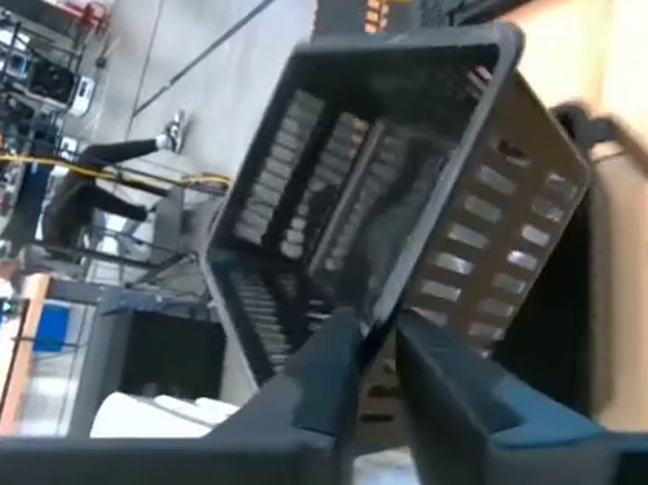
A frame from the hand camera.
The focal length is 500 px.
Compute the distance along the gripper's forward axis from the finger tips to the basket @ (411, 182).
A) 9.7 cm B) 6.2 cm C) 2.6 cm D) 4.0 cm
A) 9.7 cm
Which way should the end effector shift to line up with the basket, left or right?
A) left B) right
B) right
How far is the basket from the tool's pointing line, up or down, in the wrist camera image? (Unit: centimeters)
Up by 1.0 cm.
